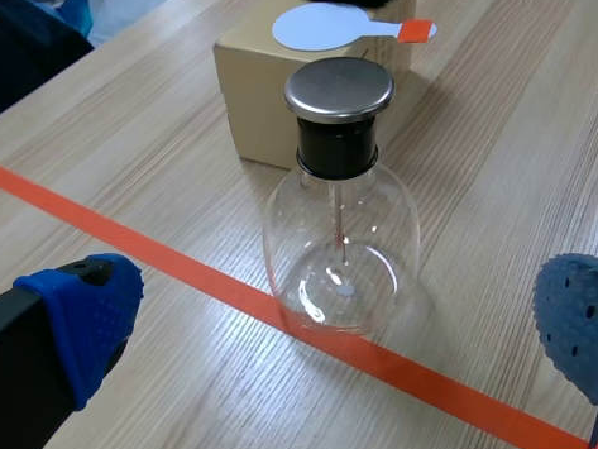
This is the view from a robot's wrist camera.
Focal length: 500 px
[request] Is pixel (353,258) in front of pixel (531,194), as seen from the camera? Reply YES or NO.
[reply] YES
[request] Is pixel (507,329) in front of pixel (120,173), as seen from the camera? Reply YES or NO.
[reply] YES
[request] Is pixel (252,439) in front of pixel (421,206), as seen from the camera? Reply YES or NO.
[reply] YES
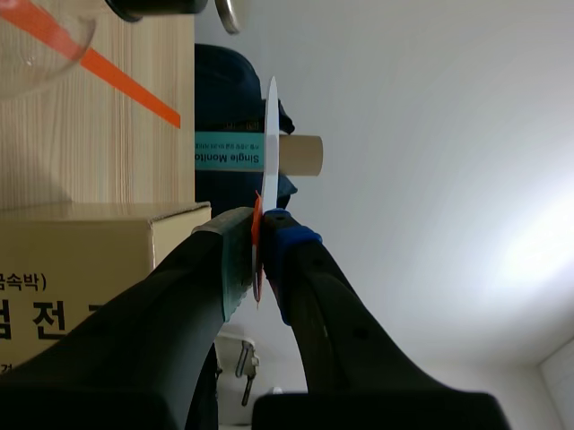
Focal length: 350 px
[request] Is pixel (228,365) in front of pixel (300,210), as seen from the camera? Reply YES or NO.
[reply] NO
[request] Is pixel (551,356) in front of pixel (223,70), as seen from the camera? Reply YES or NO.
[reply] NO
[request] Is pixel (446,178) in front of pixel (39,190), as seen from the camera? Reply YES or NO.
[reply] NO
